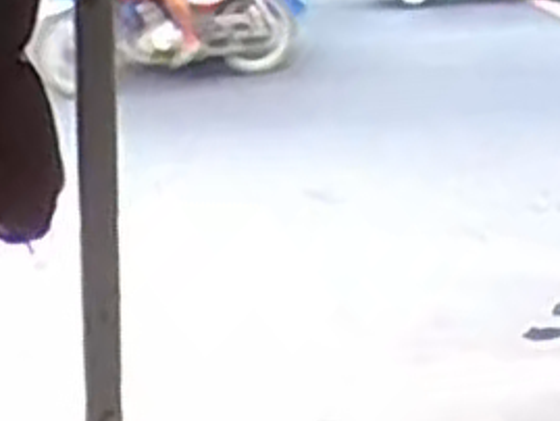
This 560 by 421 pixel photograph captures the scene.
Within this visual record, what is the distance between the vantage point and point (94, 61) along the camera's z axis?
637 millimetres

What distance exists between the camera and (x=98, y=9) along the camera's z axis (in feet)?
2.06

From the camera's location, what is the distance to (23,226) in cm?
62.5

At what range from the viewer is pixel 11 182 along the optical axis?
61.6cm
